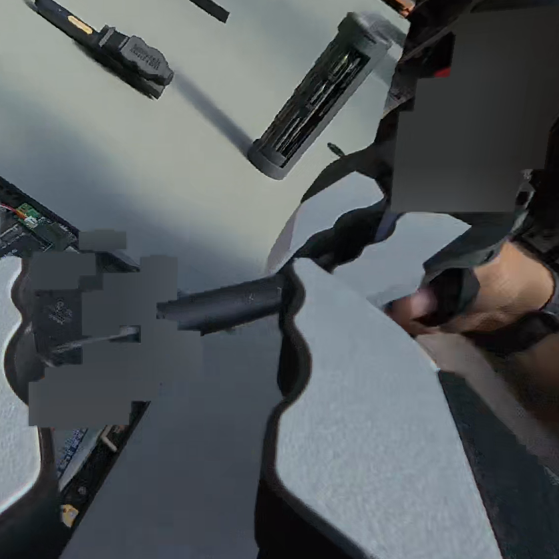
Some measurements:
Can you tell if the screwdriver at (x=216, y=300) is closer to the camera than the spot at pixel (x=401, y=366)?

no

How far off is the spot at pixel (x=241, y=91) from whoever took this picture (millimeters)?

800 millimeters

The spot at pixel (x=16, y=484) is it farther from camera than the spot at pixel (x=276, y=221)?

no

Can you tell how far the spot at pixel (x=229, y=90) is from the camera (millimeters)?

772 millimeters

Are the camera and the spot at pixel (x=246, y=363) separated by more than 500 millimeters?

no

For this image, determine the depth of the spot at pixel (x=471, y=470). I need it in millimeters.

79 millimeters

Now find how far the spot at pixel (x=16, y=484) is from the screwdriver at (x=216, y=300). I need it in millimeters.

141 millimeters

What is the distance between the spot at pixel (x=401, y=366) and the spot at pixel (x=471, y=470), measured point to point (millimeters)?

22 millimeters

